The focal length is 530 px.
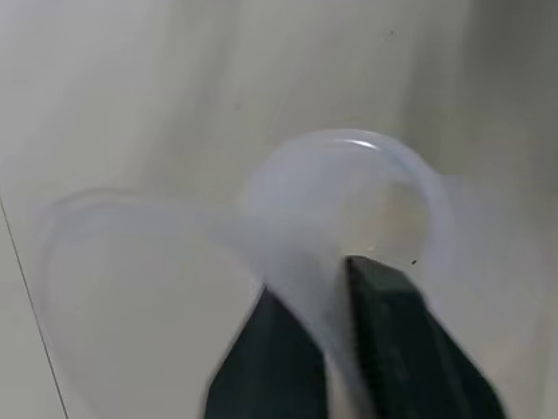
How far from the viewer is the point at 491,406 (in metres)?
0.061

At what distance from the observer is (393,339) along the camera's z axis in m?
0.064

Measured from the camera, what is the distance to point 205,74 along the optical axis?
28.0 centimetres

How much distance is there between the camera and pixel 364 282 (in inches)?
2.91

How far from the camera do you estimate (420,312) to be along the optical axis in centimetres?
6.8
